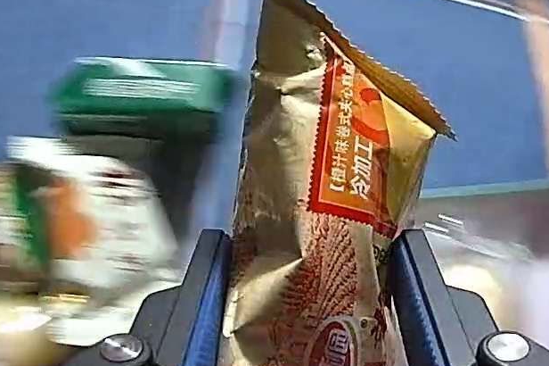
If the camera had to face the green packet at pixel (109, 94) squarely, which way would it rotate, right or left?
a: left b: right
a
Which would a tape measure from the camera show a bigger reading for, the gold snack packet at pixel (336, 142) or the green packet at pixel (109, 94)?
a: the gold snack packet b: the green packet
b
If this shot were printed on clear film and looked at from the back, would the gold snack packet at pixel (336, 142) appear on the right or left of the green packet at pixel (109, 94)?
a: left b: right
a
